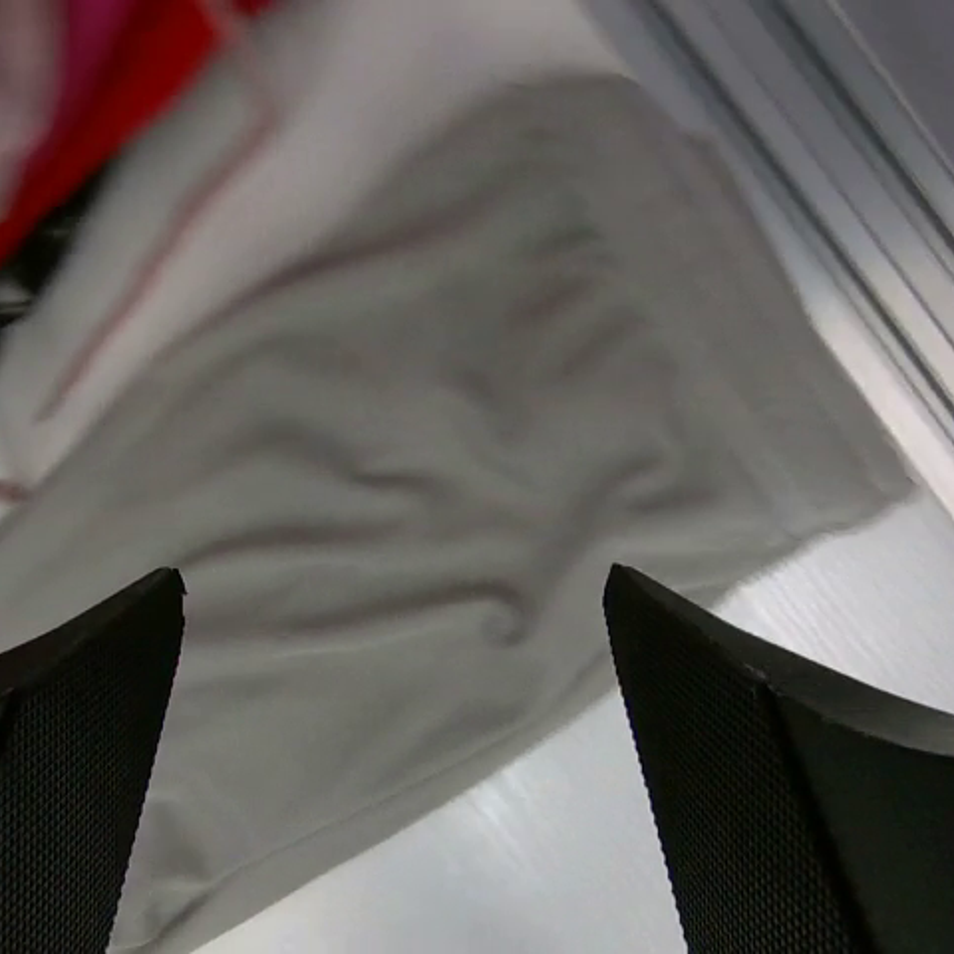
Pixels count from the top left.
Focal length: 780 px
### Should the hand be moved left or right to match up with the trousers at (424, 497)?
That's right.

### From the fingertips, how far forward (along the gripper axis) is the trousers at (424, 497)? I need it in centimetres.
I'd say 9.3 cm.

